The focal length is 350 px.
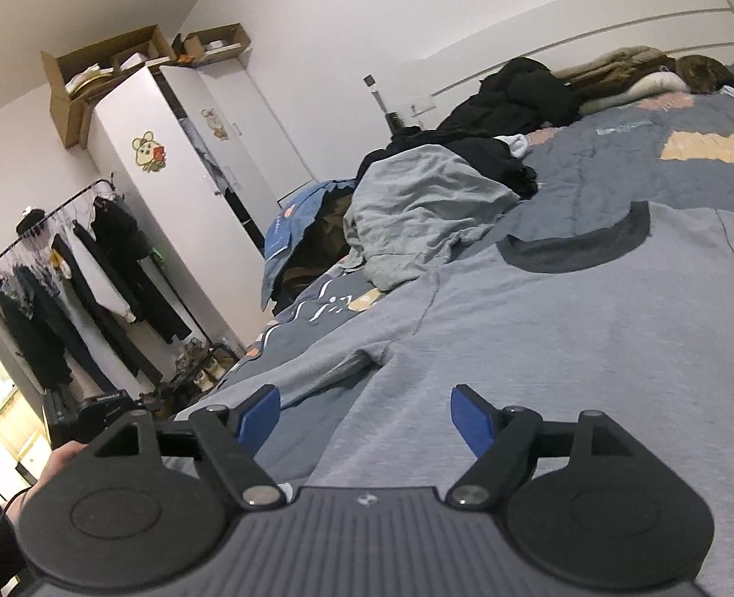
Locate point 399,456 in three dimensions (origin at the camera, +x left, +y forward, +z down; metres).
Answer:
(-0.027, 0.274, 0.130)

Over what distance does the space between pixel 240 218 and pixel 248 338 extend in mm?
683

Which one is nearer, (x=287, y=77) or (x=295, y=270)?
(x=295, y=270)

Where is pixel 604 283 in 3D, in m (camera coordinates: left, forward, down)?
(-0.236, 0.299, -0.016)

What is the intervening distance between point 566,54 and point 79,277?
2.522 m

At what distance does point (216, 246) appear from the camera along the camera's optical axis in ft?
5.910

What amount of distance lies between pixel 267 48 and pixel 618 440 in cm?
265.4

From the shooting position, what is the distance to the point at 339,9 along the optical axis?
1549mm

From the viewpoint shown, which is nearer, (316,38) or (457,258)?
(457,258)

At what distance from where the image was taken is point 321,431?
0.366m

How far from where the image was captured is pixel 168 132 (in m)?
1.552

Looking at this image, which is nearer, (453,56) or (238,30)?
(453,56)

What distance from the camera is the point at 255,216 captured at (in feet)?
6.478

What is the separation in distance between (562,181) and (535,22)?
3.797 feet

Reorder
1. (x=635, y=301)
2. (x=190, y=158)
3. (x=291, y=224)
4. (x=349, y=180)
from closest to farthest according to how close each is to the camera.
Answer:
(x=635, y=301) → (x=291, y=224) → (x=349, y=180) → (x=190, y=158)

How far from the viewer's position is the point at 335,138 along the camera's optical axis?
2.175m

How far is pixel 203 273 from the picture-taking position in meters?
1.810

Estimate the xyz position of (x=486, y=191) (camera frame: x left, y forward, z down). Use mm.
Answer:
(-220, 613, -197)

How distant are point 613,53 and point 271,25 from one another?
202.1 centimetres

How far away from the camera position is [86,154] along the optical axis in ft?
5.613

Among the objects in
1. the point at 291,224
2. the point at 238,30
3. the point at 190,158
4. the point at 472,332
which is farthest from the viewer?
the point at 238,30

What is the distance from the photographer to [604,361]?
23.4cm

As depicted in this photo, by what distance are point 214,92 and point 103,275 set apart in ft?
4.598
